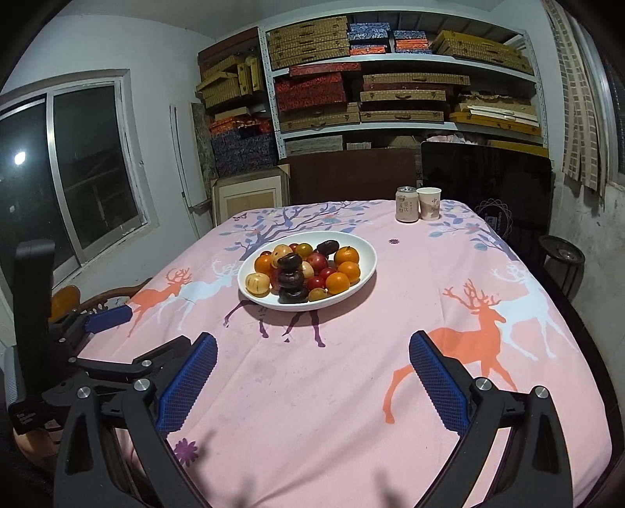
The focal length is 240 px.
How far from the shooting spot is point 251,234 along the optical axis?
697 mm

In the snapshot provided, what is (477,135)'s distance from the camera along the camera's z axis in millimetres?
1132

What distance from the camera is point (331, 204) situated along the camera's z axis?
0.823m

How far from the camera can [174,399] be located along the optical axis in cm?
6.4

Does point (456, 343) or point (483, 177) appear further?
point (483, 177)

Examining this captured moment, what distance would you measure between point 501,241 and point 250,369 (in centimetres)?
57.7

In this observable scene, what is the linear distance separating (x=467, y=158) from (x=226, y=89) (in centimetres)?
173.5

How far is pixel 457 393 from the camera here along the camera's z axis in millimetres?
63

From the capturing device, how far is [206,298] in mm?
433

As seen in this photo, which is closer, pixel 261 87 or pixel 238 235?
pixel 238 235

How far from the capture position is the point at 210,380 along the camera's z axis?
266mm

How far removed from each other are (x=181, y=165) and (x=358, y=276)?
1.644 m

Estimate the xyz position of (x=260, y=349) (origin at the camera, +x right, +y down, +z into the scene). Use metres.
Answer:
(-0.074, 0.114, 0.311)

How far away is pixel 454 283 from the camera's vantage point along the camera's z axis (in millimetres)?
357

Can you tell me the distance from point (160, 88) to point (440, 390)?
1.970m

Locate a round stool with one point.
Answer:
(563, 258)

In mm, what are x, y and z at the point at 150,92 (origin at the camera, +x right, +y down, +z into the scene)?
(-1101, -1174, 1008)

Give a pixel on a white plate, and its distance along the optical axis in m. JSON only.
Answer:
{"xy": [361, 240], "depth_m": 0.476}
